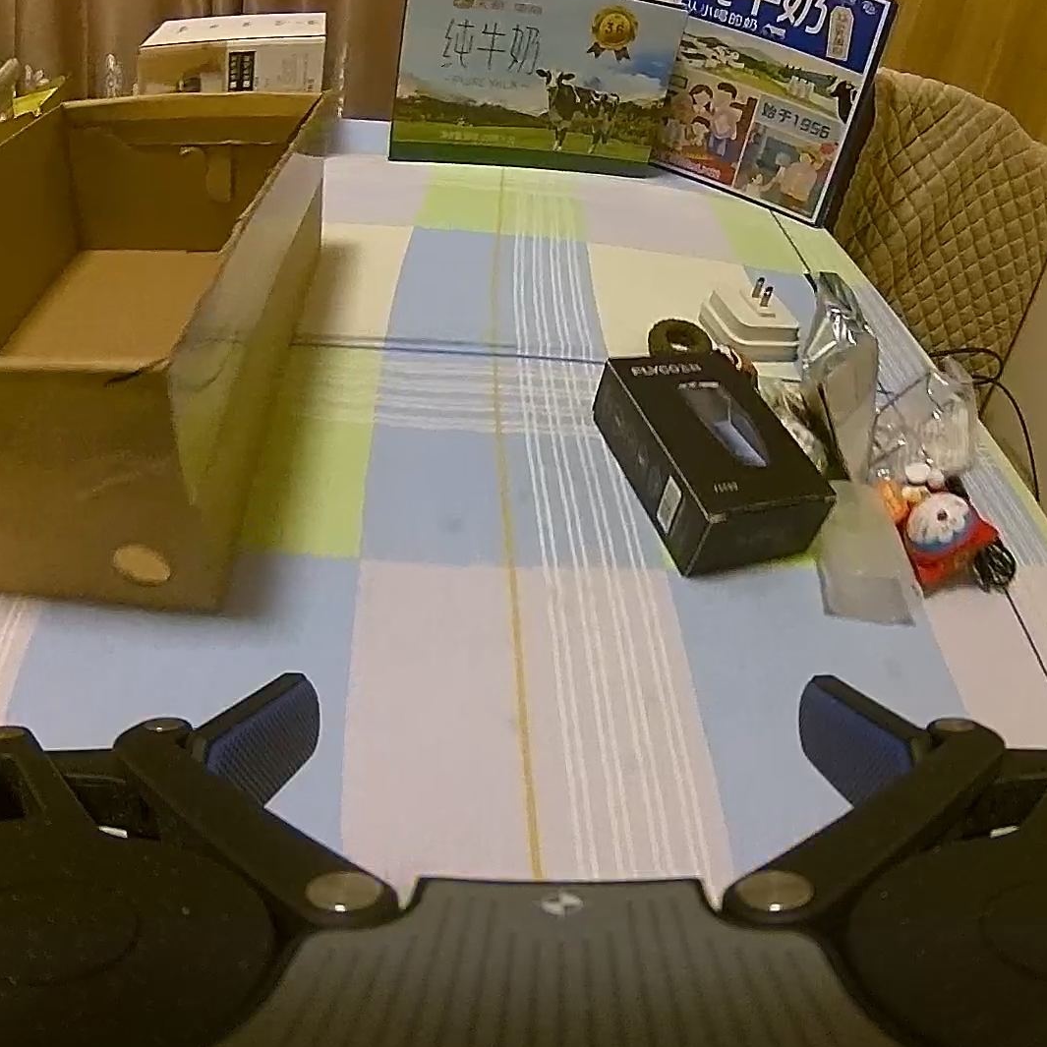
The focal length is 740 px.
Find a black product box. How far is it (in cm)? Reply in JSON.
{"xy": [713, 465], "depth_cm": 35.2}
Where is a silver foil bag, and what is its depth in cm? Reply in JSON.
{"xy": [845, 372], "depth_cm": 39.6}
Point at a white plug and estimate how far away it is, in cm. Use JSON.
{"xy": [752, 322], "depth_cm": 50.2}
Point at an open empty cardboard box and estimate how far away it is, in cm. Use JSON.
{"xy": [59, 391], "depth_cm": 19.7}
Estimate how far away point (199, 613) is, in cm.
28.9
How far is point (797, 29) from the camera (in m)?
0.614
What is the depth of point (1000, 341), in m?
0.986
